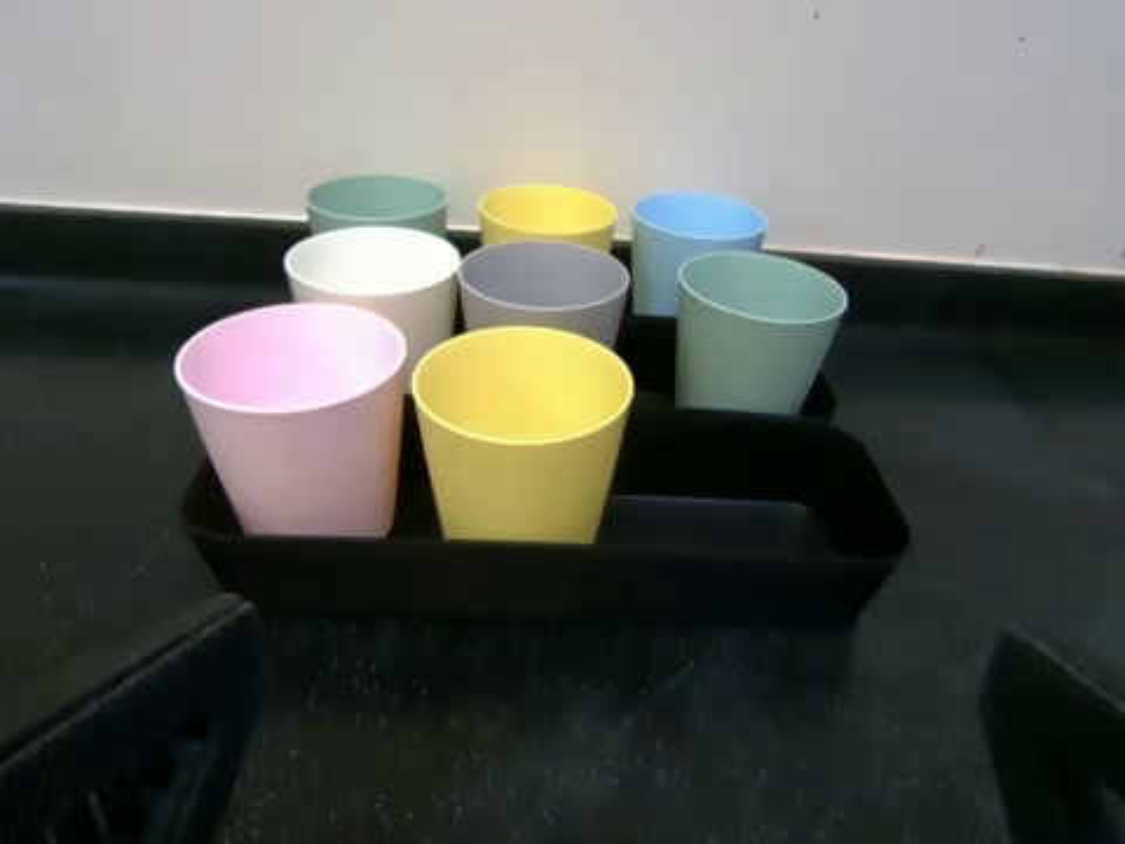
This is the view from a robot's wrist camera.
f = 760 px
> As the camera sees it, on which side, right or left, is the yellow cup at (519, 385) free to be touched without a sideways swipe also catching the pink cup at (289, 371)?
Right
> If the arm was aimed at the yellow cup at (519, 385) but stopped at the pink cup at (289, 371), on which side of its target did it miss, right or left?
Left
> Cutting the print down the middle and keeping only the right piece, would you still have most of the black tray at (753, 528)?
Yes
